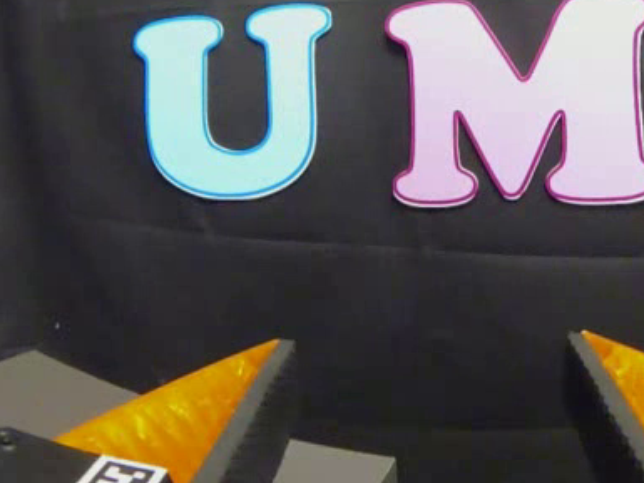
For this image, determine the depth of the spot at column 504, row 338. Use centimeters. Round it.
~76 cm
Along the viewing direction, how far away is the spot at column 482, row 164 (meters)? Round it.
~0.70 m
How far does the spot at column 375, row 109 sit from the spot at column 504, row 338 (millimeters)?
~430 mm
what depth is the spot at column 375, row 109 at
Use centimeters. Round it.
~73 cm
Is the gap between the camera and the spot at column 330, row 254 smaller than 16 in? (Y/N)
N
